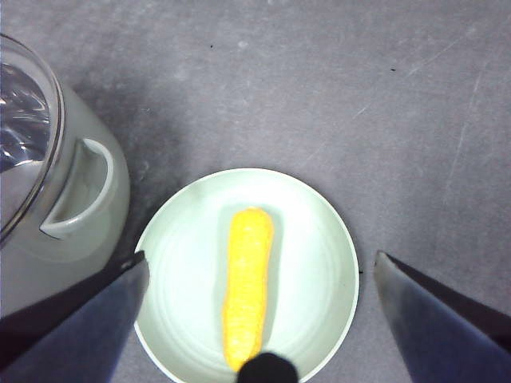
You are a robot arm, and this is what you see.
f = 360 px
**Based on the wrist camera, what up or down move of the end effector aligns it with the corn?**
Down: 104 mm

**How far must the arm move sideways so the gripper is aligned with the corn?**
Left: 10 mm

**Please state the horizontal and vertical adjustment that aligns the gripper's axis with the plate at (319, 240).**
Right: 55 mm / down: 94 mm

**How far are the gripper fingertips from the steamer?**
Approx. 164 mm

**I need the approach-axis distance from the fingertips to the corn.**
Approx. 135 mm

